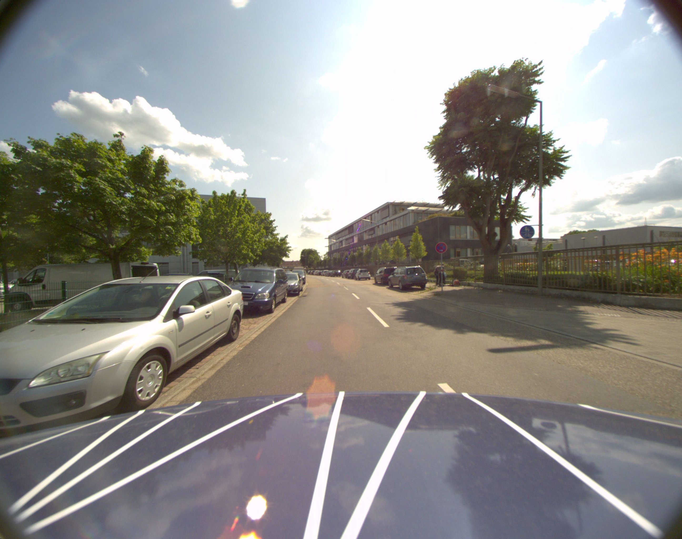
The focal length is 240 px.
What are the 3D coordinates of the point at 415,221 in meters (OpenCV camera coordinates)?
(14.13, -9.68, 46.29)

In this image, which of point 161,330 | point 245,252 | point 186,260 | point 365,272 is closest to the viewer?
point 161,330

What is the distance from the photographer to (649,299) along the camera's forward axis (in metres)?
7.99

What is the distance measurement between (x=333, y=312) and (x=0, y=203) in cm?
1033

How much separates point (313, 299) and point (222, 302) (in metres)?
8.76

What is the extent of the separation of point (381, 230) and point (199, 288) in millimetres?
55871

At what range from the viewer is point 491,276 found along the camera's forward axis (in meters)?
15.3

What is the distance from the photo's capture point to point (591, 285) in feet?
28.6

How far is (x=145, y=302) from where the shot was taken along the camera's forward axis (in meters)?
4.26

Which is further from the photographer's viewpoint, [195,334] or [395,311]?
[395,311]

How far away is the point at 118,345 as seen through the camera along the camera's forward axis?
264 cm

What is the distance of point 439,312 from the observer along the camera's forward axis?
29.4 ft

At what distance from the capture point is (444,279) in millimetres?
17220

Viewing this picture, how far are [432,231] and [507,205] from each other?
25008mm

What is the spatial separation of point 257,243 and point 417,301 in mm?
17387

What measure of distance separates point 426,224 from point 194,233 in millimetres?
37289

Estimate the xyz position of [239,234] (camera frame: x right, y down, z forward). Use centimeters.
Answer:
(-898, -328, 2096)

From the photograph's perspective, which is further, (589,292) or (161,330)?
(589,292)

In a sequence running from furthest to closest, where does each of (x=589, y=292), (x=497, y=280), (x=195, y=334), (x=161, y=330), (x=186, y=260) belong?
(x=186, y=260)
(x=497, y=280)
(x=589, y=292)
(x=195, y=334)
(x=161, y=330)

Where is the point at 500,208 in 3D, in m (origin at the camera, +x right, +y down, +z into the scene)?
(10.34, -4.15, 15.63)

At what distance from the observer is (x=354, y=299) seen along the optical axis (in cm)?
1285

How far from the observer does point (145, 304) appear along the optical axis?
14.0 feet

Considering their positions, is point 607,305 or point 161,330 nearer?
point 161,330
